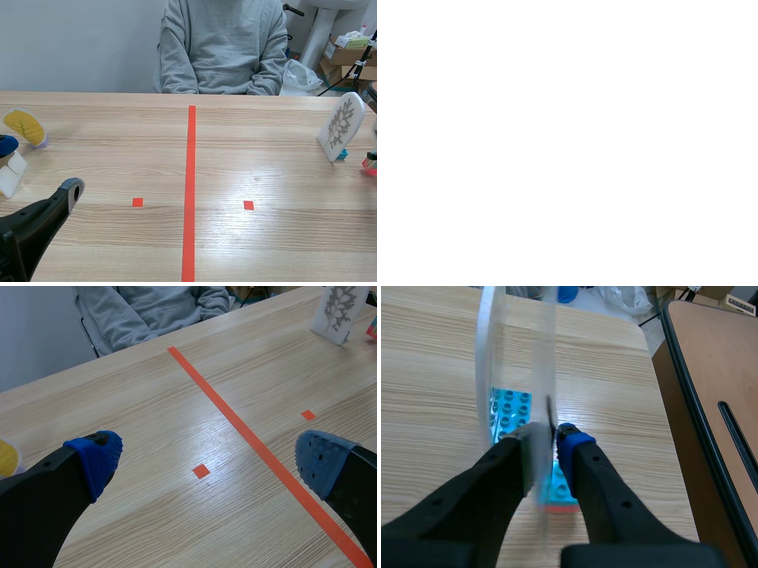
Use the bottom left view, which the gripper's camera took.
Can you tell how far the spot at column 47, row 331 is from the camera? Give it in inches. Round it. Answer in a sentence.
From the viewpoint of this photo, the spot at column 47, row 331 is 34 in away.
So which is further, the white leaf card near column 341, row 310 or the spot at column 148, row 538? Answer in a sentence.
Between the white leaf card near column 341, row 310 and the spot at column 148, row 538, the object deeper in the scene is the white leaf card near column 341, row 310.
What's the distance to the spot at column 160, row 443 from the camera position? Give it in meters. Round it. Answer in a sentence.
Looking through the camera, the spot at column 160, row 443 is about 0.39 m away.
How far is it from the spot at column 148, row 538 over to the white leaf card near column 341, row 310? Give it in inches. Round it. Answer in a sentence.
The spot at column 148, row 538 and the white leaf card near column 341, row 310 sit about 23 in from each other.
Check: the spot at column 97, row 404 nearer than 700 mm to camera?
Yes.
